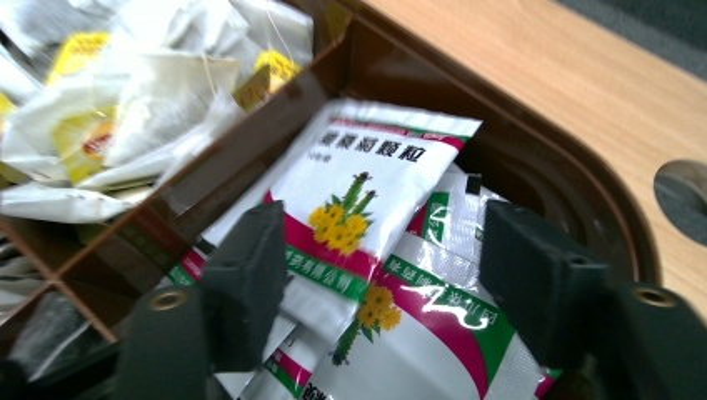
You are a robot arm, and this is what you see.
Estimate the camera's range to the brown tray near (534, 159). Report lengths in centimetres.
~12.6 cm.
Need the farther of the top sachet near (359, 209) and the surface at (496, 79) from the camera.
The surface at (496, 79).
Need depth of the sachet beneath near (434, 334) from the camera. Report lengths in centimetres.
~10.1 cm.
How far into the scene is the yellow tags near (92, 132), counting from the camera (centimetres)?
~11.7 cm.
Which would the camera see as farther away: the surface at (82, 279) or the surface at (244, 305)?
The surface at (82, 279).
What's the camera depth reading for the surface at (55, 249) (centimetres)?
~10.6 cm.
